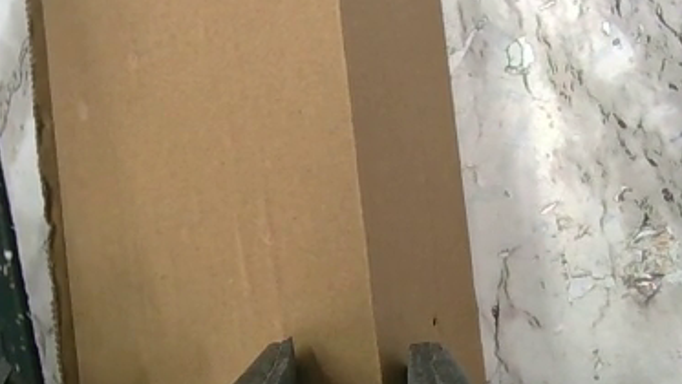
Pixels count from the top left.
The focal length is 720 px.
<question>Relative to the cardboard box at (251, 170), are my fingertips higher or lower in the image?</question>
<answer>In the image, the fingertips appear lower than the cardboard box at (251, 170).</answer>
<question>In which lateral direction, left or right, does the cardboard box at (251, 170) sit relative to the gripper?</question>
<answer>Confirmed: left.</answer>
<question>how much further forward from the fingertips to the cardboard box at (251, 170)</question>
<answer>Something like 33 millimeters.</answer>
